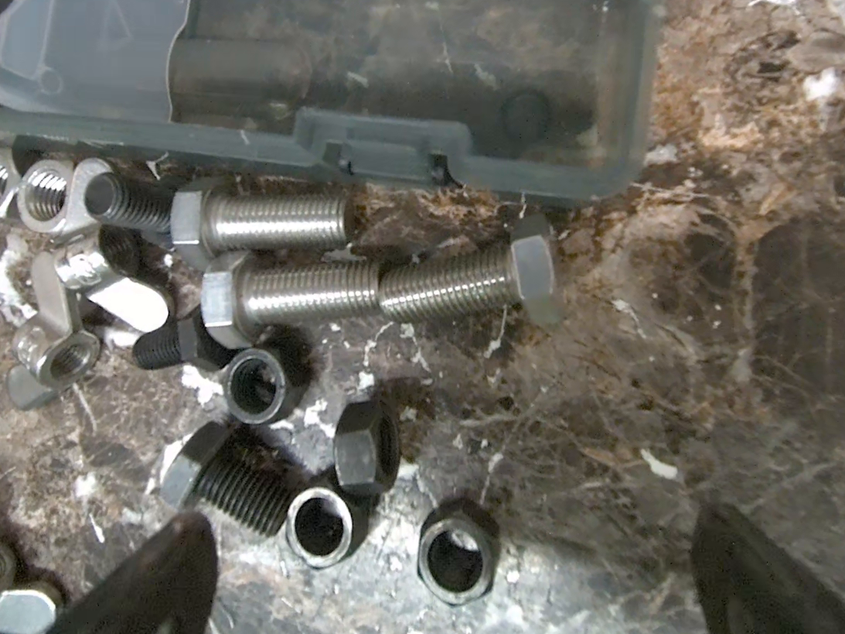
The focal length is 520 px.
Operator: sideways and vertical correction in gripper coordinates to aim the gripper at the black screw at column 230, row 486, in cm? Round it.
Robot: Left: 6 cm, then down: 4 cm.
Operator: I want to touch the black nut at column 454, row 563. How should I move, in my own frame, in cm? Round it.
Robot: Right: 0 cm, then down: 5 cm, then forward: 3 cm.
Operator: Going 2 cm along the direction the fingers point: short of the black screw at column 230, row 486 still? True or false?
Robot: True.
